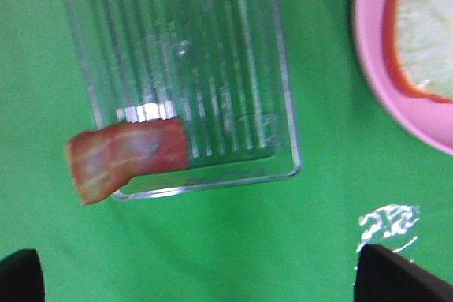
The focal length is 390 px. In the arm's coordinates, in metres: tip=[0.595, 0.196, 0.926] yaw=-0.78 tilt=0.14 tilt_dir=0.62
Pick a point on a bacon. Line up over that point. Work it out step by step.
Bacon: pixel (107, 157)
Going straight down, the gripper lands at: (189, 158)
Gap right in the picture ≈ -0.059 m
Gap up in the picture ≈ 0.005 m
Picture right, in the arm's axes = (cos(yaw), sin(yaw)) = (cos(-0.78), sin(-0.78)) = (0.711, -0.703)
Picture up, in the arm's axes = (-sin(yaw), cos(yaw)) = (0.703, 0.711)
Move = gap right × picture right + gap up × picture up = -0.059 × (0.711, -0.703) + 0.005 × (0.703, 0.711) = (-0.038, 0.045) m
Target = tip + move = (0.595, 0.196) + (-0.038, 0.045) = (0.557, 0.241) m
Distance to move = √((-0.038)² + 0.045²) = 0.059 m
Lined up to begin with (within 0.02 m)? 0.059 ≥ 0.02, so no
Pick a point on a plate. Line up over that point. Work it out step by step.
Plate: pixel (427, 118)
Going straight down, the gripper lands at: (189, 158)
Gap right in the picture ≈ 0.173 m
Gap up in the picture ≈ 0.036 m
Picture right, in the arm's axes = (cos(yaw), sin(yaw)) = (cos(-0.78), sin(-0.78)) = (0.711, -0.703)
Picture up, in the arm's axes = (-sin(yaw), cos(yaw)) = (0.703, 0.711)
Move = gap right × picture right + gap up × picture up = 0.173 × (0.711, -0.703) + 0.036 × (0.703, 0.711) = (0.148, -0.096) m
Target = tip + move = (0.595, 0.196) + (0.148, -0.096) = (0.743, 0.100) m
Distance to move = √(0.148² + (-0.096)²) = 0.176 m
Lined up to begin with (within 0.02 m)? 0.176 ≥ 0.02, so no
